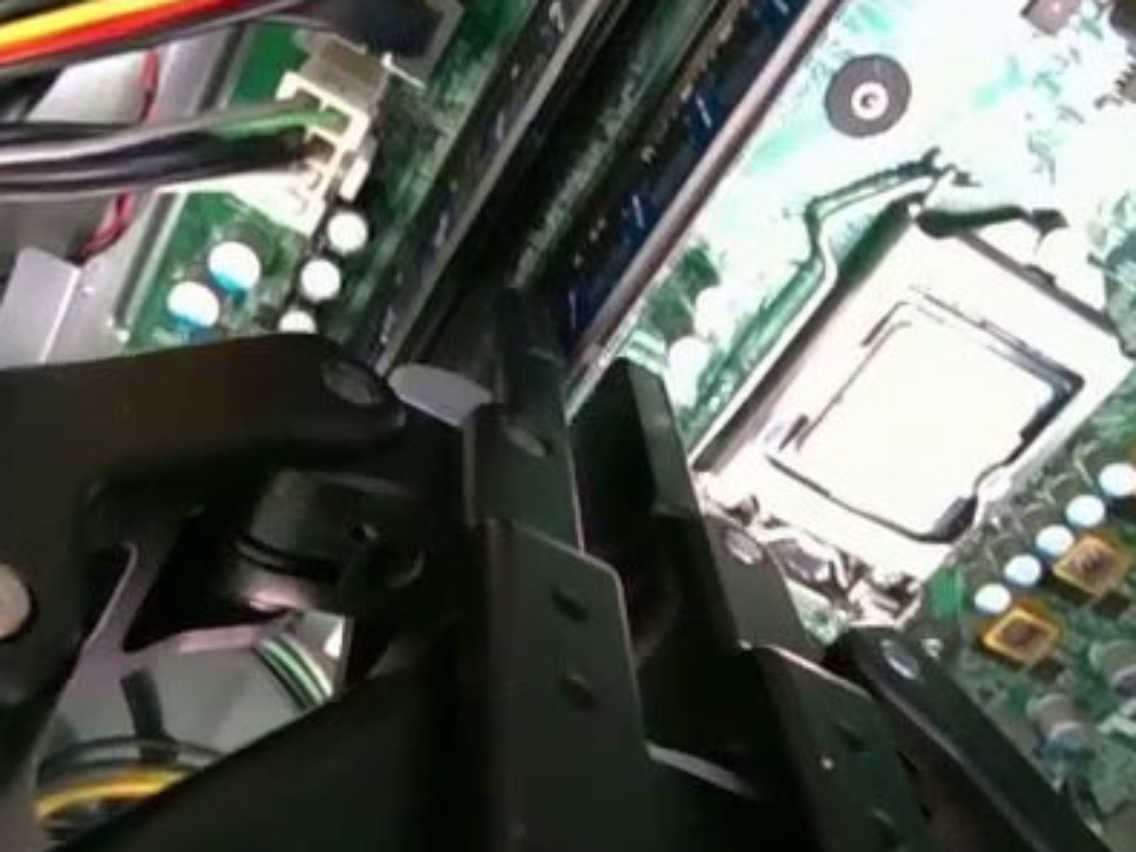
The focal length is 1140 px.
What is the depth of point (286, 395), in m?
0.106
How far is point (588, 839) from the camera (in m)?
0.069
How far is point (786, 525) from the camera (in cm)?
19.7
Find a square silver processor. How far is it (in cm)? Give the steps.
Position in the image: (950, 369)
Endpoints: (793, 529), (1040, 275)
Apparent size = √((1040 − 793)² + (529 − 275)²) = 354 px
Physical size ≈ 5.6 cm
Depth = focal length × physical size ÷ apparent size = 1140 × 5.6 ÷ 354 = 18.0 cm
